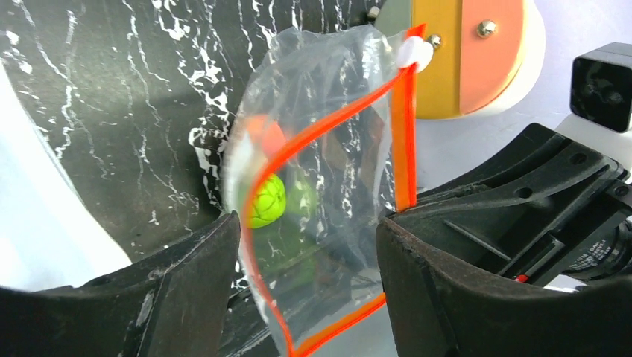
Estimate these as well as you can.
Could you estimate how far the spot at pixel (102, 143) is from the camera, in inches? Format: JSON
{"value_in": 11.4}
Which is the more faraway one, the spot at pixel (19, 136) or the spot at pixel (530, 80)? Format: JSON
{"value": "spot at pixel (530, 80)"}
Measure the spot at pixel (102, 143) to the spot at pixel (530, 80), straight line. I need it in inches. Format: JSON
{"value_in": 23.9}
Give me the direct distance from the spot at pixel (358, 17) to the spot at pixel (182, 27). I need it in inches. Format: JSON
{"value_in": 13.2}
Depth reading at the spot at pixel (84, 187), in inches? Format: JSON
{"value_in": 11.1}
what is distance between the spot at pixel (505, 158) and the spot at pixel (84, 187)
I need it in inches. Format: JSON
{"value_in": 13.2}
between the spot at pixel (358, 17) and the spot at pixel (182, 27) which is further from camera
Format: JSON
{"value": "spot at pixel (358, 17)"}
